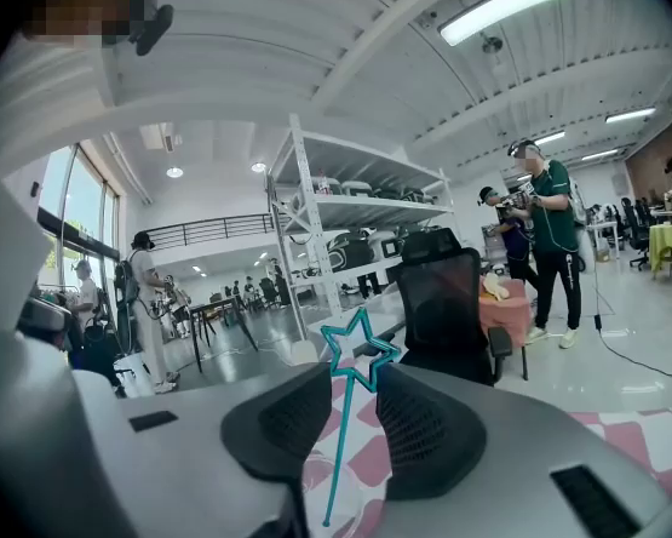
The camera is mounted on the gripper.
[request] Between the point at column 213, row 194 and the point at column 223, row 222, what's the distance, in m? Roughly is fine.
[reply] 1.1 metres
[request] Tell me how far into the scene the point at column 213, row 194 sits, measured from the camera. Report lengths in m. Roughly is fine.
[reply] 5.9 metres
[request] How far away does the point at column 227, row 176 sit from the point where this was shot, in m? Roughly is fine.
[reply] 5.3 metres
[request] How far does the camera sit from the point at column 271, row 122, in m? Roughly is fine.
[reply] 1.6 metres
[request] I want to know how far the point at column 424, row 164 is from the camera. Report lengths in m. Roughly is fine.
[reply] 3.6 metres
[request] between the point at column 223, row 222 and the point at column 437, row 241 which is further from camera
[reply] The point at column 223, row 222
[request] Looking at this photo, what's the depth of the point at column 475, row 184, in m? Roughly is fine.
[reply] 4.4 metres
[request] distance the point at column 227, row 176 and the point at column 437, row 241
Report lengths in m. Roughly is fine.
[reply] 6.7 metres
